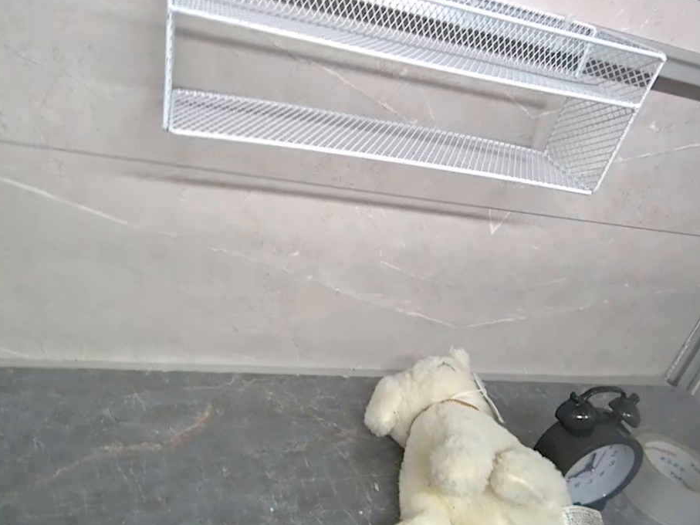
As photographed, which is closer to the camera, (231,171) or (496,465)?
(496,465)

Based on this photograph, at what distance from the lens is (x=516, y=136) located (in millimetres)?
644

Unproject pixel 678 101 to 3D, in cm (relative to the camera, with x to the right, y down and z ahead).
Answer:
(40.7, -18.4, 68.8)

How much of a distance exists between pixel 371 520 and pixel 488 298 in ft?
1.181

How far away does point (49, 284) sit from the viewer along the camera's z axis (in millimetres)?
560

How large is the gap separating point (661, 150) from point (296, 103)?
0.487 meters

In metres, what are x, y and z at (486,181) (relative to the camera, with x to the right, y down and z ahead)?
(0.166, -0.090, 0.662)

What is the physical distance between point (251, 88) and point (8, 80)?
22.1cm

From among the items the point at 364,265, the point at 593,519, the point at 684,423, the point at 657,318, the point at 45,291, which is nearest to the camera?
the point at 593,519

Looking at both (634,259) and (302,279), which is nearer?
(302,279)

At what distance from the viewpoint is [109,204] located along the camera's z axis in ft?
1.787

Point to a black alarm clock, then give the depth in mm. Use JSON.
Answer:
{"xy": [595, 460], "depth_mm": 527}

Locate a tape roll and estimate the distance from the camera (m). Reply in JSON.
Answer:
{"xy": [683, 479], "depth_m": 0.587}

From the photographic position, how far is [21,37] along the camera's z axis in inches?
18.30

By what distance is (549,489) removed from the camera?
41.9 centimetres

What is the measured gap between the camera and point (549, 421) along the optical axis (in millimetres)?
695

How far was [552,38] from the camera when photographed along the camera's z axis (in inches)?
19.76

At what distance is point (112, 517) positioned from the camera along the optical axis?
1.372ft

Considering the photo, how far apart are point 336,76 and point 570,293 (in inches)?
18.17
